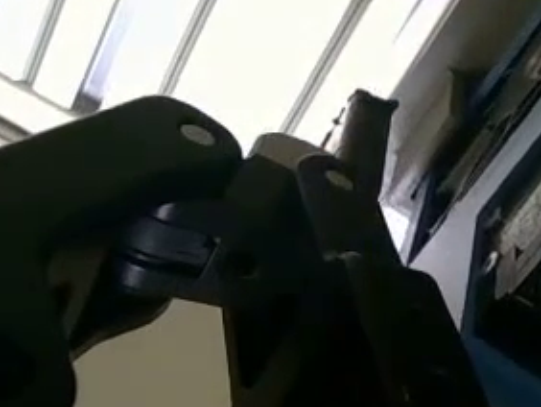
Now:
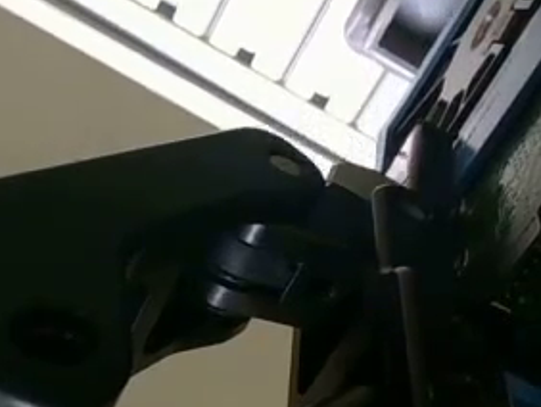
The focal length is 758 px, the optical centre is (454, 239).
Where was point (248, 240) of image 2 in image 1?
moved
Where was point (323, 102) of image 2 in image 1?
hidden
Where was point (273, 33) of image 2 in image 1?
hidden
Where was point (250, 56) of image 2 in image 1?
hidden
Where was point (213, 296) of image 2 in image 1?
on the gripper
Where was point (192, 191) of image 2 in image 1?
on the gripper
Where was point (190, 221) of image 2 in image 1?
on the gripper
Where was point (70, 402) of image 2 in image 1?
on the gripper
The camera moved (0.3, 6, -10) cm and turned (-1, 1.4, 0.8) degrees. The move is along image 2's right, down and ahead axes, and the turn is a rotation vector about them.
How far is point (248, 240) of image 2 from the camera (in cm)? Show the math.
Match in image 1: it moved, so can't triangulate
Depth by eye ≈ 9.7 cm
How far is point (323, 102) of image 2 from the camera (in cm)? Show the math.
Match in image 1: hidden, so can't triangulate
Depth by eye ≈ 37.3 cm
